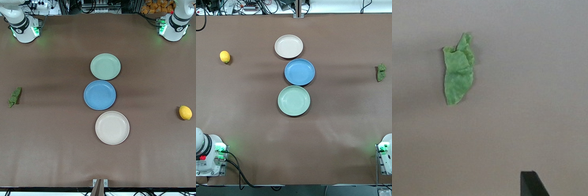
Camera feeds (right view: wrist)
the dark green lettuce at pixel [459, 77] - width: 54 mm
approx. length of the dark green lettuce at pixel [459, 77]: 118 mm
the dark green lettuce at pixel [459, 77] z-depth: 586 mm
